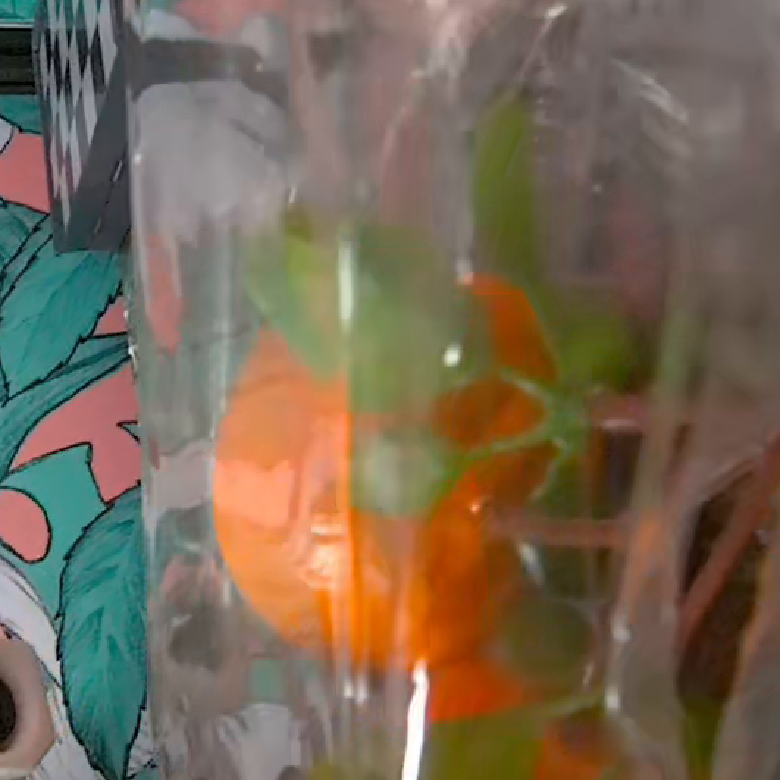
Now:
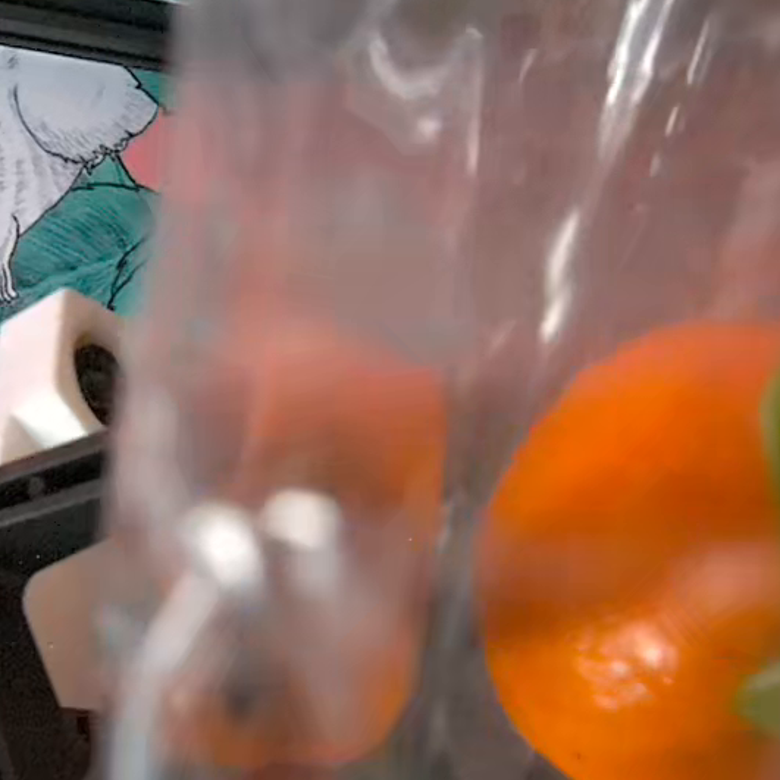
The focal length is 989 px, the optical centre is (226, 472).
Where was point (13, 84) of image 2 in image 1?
out of view
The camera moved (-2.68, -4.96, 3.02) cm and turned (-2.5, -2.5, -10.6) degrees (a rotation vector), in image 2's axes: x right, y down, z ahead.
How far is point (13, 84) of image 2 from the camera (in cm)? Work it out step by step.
In image 1: out of view, so can't triangulate
Depth by eye ≈ 61.3 cm
